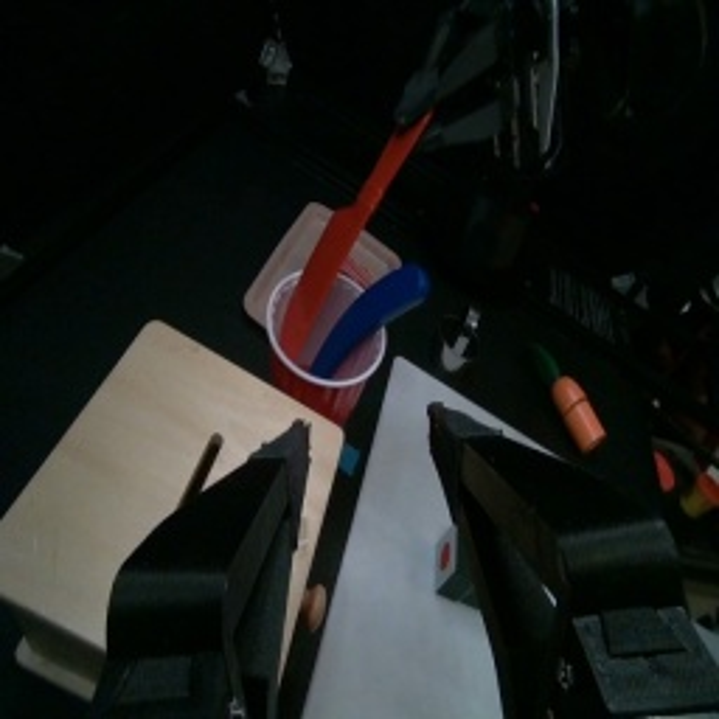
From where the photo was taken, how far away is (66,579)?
216 mm

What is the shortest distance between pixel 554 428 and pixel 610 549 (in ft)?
1.828

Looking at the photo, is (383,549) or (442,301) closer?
(383,549)

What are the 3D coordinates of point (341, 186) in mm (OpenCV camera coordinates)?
(-31, -206, 685)

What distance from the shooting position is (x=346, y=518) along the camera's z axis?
415 millimetres

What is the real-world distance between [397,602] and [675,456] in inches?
20.74

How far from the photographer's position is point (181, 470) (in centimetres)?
26.1

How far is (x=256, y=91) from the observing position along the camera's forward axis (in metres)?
0.729

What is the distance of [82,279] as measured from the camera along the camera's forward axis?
1.457 feet

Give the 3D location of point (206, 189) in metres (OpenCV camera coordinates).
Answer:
(-0.203, -0.171, 0.576)

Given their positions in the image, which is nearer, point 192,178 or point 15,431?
point 15,431

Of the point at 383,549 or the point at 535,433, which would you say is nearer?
the point at 383,549

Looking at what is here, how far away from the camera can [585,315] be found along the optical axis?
0.742m

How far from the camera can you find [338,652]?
35.3 centimetres

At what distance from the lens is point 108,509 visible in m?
0.238

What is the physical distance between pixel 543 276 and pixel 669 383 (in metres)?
0.240

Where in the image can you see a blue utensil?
(360, 318)

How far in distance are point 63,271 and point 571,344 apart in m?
0.686
